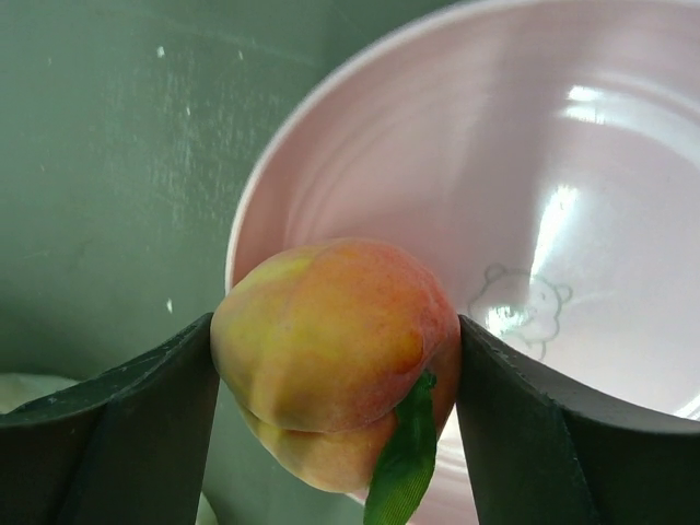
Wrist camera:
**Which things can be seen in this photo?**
Peach-like fruit with a green leaf, pink plate, dark gripper fingers

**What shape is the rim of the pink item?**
Round

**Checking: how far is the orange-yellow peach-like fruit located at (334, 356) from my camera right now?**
approx. 9.9 cm

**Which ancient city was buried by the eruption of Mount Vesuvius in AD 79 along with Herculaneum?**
Pompeii

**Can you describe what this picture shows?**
Two dark gripper fingers hold a yellow-orange peach-like fruit with a green leaf over the edge of a pink plate on a dark green surface.

